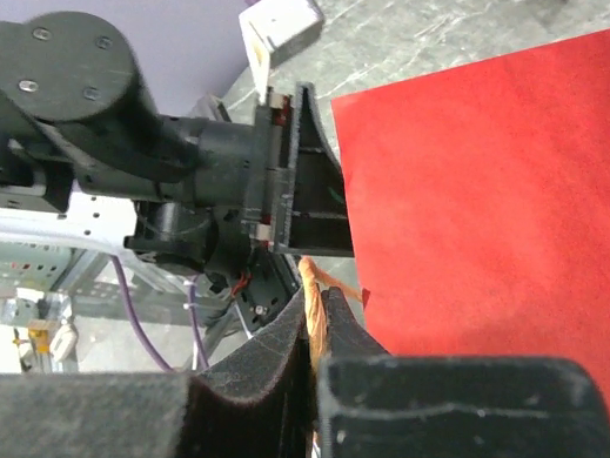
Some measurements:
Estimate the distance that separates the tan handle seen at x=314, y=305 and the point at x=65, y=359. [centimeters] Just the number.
85.7

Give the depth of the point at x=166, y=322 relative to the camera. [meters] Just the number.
1.024

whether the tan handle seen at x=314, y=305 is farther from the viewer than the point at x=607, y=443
Yes

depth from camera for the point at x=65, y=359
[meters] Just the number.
0.834

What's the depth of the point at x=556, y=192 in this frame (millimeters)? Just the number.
181

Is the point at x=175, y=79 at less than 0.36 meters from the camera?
No

